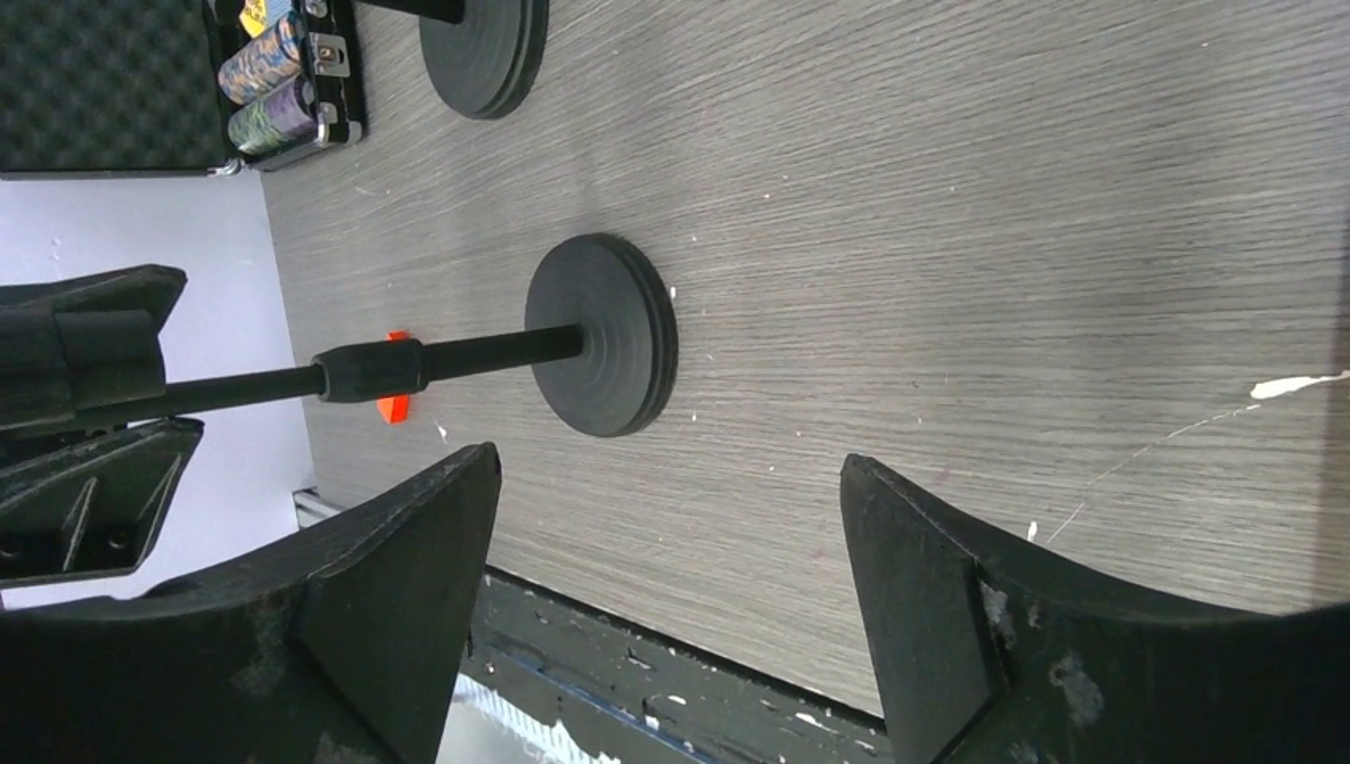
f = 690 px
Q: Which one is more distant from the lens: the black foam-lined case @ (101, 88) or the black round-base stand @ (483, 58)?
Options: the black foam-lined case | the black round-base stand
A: the black foam-lined case
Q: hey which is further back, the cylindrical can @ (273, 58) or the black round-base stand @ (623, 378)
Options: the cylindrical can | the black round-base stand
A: the cylindrical can
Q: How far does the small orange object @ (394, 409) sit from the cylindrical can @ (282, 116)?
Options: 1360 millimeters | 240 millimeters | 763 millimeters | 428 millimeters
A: 240 millimeters
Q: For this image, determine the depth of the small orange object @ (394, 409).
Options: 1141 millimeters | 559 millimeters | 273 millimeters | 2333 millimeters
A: 559 millimeters
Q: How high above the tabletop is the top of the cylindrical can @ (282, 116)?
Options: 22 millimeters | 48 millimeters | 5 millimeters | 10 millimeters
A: 48 millimeters
